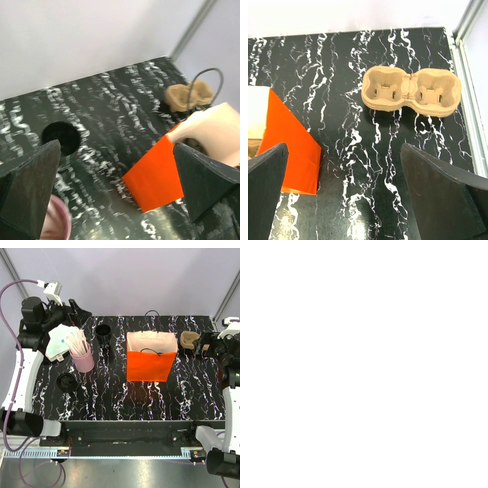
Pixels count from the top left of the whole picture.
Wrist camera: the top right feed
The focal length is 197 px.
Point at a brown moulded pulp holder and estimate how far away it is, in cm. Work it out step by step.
Location: (411, 92)
Edge pixels: (362, 84), (460, 95)
Size in pixels = √((460 - 362)² + (95 - 84)²) = 99 px
True size ≈ 21.3 cm
Depth = focal length · true size / size in pixels = 197 · 21.3 / 99 = 42.4 cm
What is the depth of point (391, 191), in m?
0.423
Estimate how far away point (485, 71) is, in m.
0.492
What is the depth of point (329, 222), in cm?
41.4
